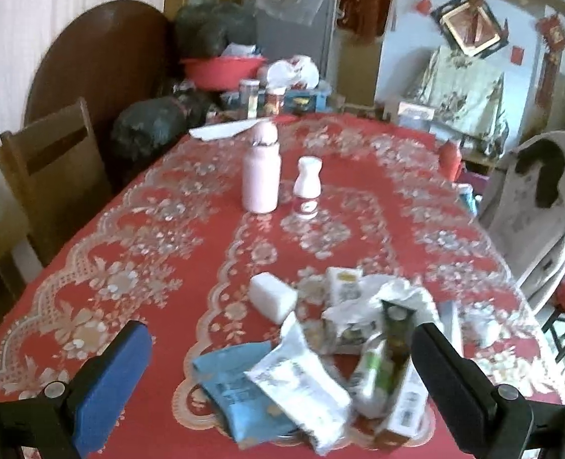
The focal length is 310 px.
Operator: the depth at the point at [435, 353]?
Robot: 3.5 inches.
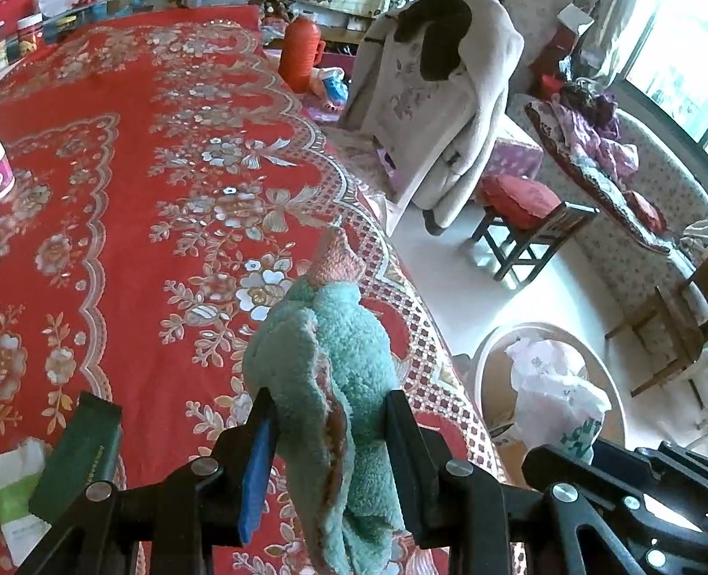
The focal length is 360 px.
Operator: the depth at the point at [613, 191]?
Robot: 71.0 inches.
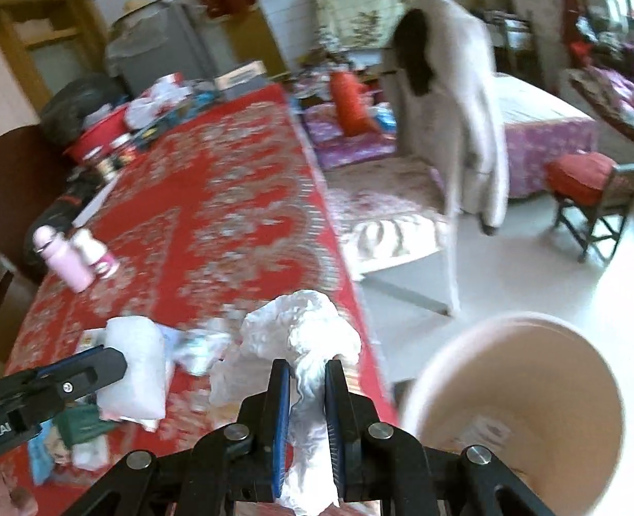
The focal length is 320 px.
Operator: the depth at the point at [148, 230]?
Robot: 24.1 inches.
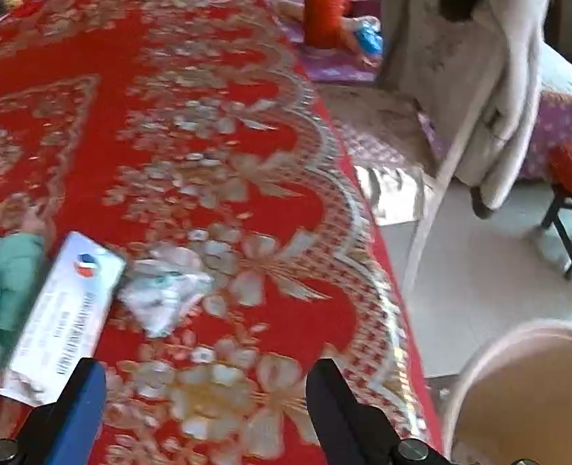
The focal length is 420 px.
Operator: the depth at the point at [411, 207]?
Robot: 33.6 inches.
